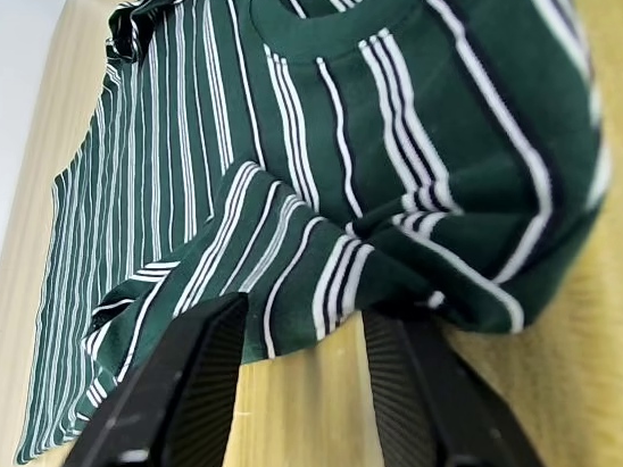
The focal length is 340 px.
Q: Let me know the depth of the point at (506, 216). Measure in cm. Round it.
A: 8 cm.
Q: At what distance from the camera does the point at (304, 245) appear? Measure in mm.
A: 113 mm.
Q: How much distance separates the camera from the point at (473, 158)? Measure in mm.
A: 92 mm.
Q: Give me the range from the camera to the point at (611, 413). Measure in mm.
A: 72 mm.
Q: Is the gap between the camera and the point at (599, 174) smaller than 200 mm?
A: Yes.
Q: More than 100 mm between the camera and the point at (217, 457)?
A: No.
